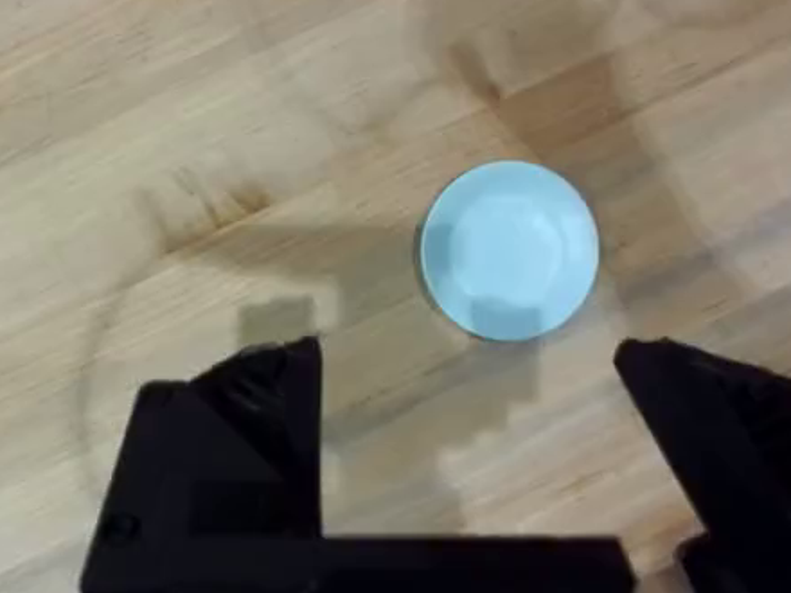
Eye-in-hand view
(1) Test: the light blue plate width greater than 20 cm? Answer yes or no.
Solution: no
